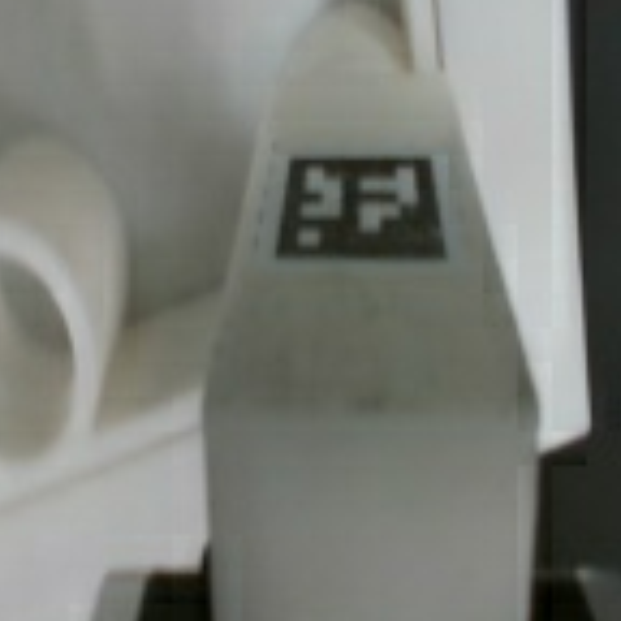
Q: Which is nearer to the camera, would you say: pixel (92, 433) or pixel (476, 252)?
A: Pixel (476, 252)
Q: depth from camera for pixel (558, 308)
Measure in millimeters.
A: Approx. 129 mm
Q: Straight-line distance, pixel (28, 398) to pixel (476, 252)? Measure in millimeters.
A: Approx. 108 mm
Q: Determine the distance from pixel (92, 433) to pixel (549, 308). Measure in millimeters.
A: Approx. 92 mm
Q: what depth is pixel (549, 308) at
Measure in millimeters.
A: Approx. 129 mm
